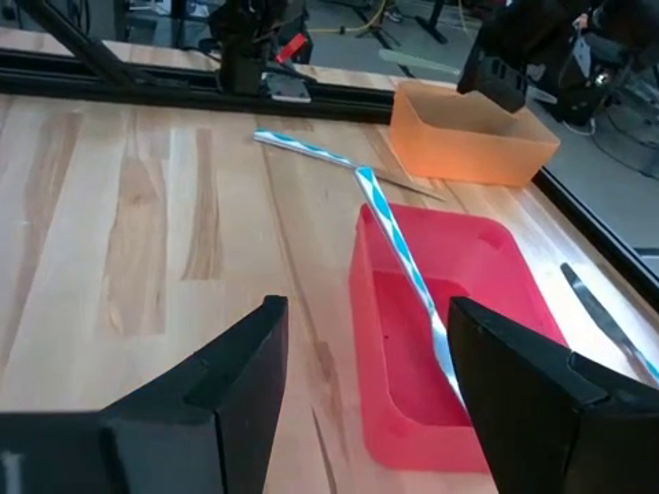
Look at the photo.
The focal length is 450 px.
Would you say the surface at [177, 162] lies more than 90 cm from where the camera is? no
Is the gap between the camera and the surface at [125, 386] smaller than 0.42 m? yes
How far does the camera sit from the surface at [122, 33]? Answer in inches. around 86.4 in
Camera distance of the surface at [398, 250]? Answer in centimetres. around 32.2 cm
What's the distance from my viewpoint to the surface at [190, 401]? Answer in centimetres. around 5.9 cm
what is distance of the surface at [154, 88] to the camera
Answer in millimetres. around 515 mm
